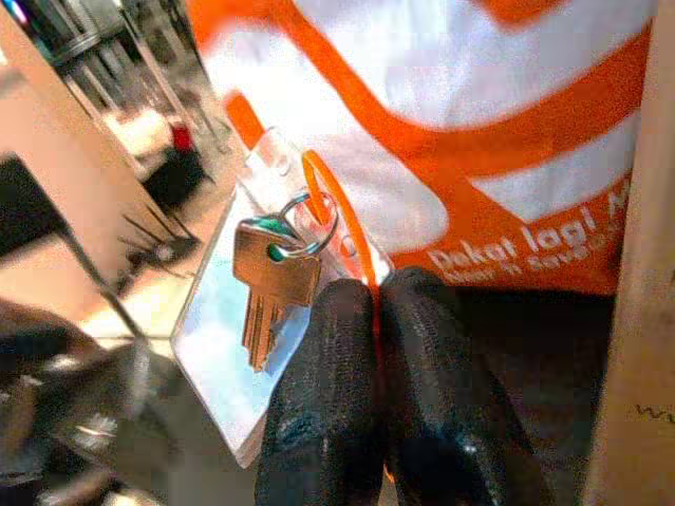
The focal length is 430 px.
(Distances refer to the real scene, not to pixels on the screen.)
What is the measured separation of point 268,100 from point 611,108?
0.677 feet

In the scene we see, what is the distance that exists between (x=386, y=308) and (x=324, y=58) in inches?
8.21

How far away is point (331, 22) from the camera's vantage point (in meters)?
0.23

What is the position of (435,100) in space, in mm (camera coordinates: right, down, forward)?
(53, -82, 230)

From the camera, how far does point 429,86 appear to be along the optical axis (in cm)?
22.7

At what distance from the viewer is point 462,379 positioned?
0.06 m

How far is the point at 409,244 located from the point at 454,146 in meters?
0.09

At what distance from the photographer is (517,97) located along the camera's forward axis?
21.3cm

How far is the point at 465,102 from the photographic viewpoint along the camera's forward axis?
0.22 meters

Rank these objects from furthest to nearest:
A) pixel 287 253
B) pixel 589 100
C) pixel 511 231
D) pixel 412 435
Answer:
pixel 511 231 > pixel 589 100 > pixel 287 253 > pixel 412 435

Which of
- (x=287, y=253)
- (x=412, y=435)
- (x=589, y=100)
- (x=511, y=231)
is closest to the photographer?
(x=412, y=435)

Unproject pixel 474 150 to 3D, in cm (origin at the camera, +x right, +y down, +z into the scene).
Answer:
(7.8, -5.8, 24.2)

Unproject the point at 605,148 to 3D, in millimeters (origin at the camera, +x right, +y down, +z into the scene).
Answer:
(141, -55, 223)

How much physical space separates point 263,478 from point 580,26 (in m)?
0.22

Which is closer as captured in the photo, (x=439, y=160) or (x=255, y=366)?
(x=255, y=366)

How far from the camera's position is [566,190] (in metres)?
0.24

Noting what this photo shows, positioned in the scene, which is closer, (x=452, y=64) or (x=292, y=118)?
(x=452, y=64)

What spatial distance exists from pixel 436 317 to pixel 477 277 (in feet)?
0.87

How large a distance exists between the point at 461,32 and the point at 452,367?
18.9cm

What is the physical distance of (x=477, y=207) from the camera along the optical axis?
27.0cm

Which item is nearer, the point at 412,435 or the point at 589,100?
the point at 412,435

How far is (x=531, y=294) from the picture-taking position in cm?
31.3

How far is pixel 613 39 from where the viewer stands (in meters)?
0.19
